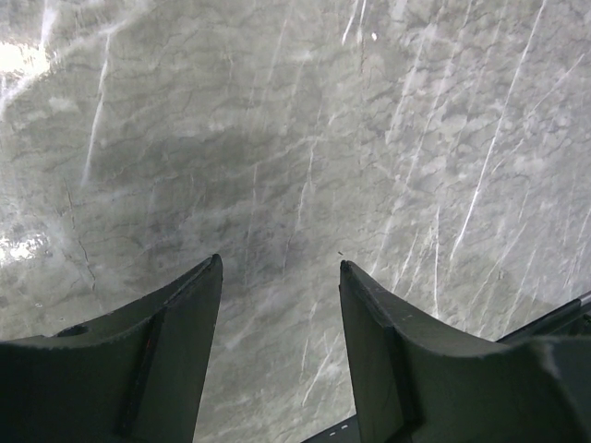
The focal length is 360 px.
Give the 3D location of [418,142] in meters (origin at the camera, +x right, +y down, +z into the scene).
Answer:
(0.081, -0.053, 0.235)

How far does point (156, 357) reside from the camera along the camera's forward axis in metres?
0.082

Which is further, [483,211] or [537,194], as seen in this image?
[537,194]

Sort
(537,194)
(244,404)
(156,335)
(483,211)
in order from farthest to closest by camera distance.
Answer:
(537,194)
(483,211)
(244,404)
(156,335)

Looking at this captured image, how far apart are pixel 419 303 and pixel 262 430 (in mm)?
143

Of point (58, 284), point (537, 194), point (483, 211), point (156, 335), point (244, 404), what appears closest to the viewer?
point (156, 335)

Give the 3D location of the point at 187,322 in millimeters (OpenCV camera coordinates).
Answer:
(-31, 29, 105)

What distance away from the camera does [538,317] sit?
1.284 feet

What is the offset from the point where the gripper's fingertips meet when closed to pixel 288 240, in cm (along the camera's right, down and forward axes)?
(0.3, -0.9, 5.1)

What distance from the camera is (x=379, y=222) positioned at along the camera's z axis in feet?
0.764

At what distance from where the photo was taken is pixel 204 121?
0.162 metres

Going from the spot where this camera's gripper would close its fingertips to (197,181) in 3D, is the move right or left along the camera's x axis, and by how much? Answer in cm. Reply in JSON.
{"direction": "left", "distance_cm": 3.9}

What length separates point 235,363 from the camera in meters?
0.200

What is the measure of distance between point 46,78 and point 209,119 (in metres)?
0.062

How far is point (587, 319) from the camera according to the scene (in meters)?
0.426

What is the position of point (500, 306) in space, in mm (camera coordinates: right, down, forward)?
(195, 79, 340)

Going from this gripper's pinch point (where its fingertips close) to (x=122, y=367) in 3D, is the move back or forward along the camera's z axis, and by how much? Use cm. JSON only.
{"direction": "back", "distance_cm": 8.3}

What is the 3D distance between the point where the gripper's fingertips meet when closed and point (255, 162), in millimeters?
58

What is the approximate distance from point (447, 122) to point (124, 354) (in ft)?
0.794

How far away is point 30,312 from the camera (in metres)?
0.144

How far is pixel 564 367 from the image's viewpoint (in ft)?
0.104

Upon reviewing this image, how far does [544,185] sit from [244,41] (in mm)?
309

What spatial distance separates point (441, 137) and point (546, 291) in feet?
0.845

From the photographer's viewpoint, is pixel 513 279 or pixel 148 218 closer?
pixel 148 218

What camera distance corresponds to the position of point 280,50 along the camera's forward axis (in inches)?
6.80

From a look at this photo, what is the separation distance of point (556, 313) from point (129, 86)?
0.481m

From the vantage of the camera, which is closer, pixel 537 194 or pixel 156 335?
pixel 156 335
